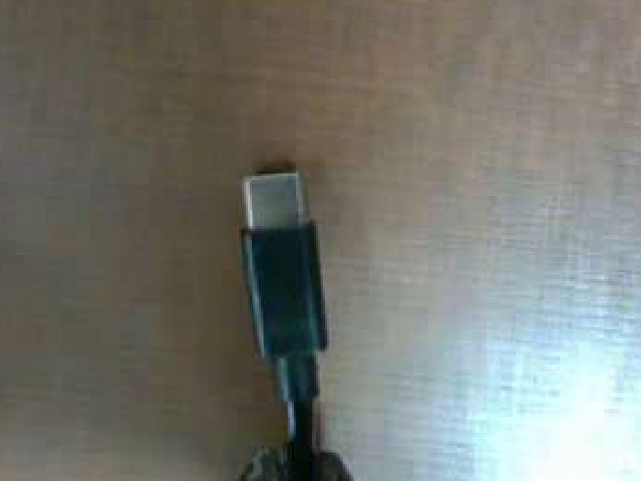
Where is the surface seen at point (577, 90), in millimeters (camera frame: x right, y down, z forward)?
(35, -20, 82)

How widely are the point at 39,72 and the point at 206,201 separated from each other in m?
0.029

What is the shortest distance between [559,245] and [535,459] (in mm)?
38

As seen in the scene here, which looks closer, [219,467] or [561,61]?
[561,61]

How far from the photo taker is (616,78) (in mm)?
82

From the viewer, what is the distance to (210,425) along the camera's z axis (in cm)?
9.9

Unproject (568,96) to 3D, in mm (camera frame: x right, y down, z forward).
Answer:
(34, -20, 83)

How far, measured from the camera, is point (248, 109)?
83 millimetres

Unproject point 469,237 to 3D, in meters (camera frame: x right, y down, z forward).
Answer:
(0.022, 0.000, 0.089)

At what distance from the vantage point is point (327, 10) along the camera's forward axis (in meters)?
0.079

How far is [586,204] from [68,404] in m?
0.088

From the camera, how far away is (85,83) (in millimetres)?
82

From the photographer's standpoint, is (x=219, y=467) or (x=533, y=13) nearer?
(x=533, y=13)

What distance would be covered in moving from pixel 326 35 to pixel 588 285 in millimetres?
54

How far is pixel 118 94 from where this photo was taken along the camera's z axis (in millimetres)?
83

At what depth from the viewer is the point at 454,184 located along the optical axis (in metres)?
0.086

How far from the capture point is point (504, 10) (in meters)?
0.079

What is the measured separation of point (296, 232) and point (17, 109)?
0.141ft

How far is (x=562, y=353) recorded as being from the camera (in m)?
0.094

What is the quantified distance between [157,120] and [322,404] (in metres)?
0.052
